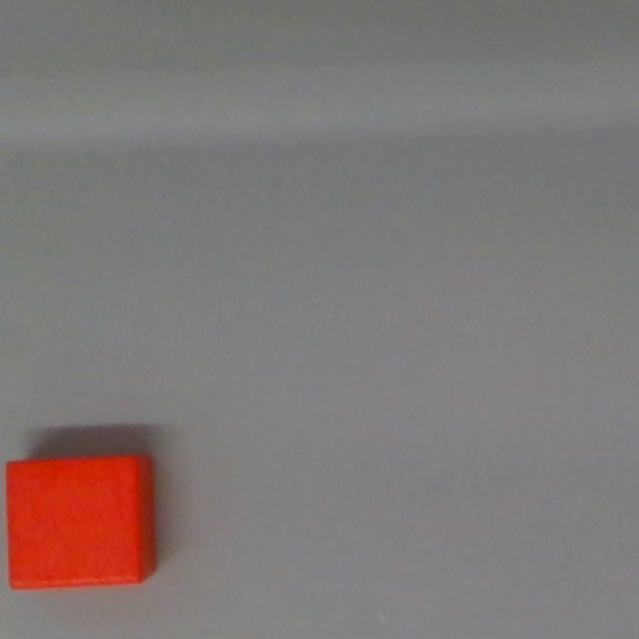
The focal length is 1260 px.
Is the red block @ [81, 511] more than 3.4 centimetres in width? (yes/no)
yes
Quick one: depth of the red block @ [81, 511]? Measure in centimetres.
I'd estimate 43.2 centimetres.
